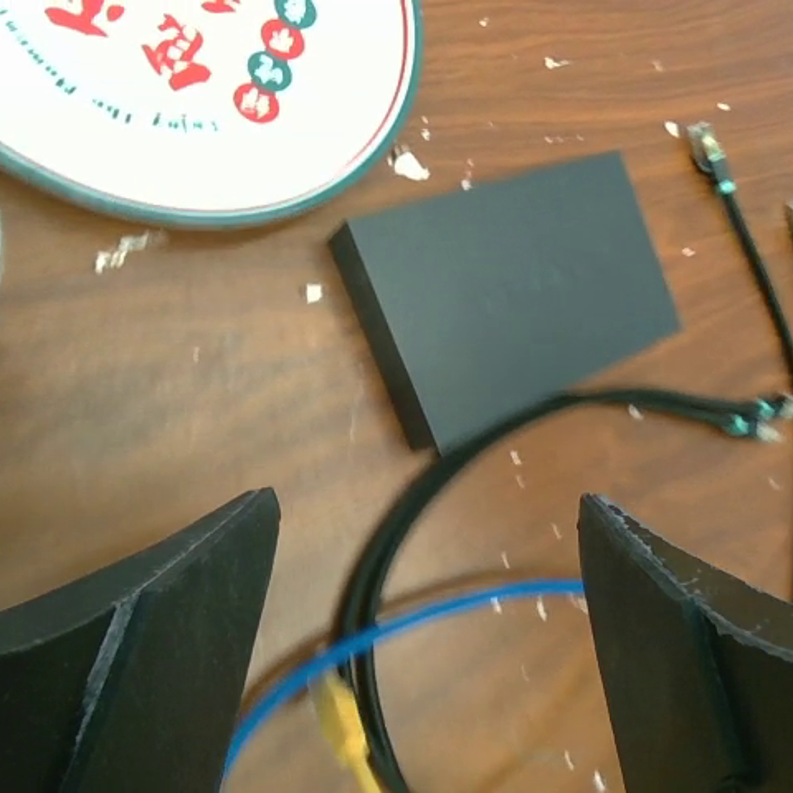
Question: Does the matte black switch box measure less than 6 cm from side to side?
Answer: No.

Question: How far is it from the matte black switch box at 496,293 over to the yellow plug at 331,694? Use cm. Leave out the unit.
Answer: 17.7

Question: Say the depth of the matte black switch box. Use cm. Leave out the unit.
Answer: 28.2

